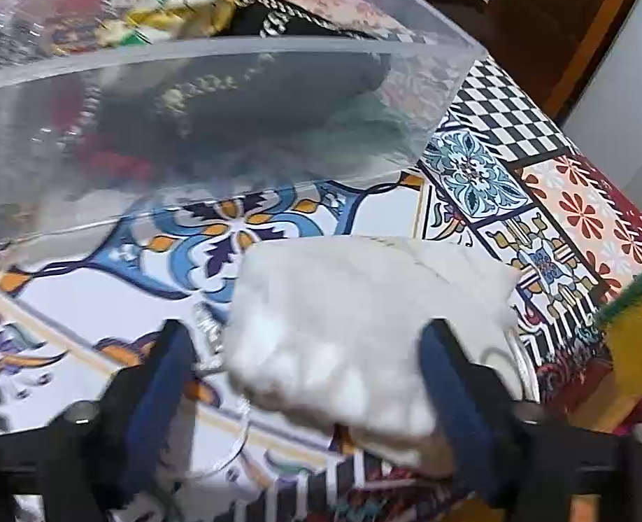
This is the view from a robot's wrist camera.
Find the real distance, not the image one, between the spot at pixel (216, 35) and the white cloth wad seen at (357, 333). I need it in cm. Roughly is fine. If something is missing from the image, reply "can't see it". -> 12 cm
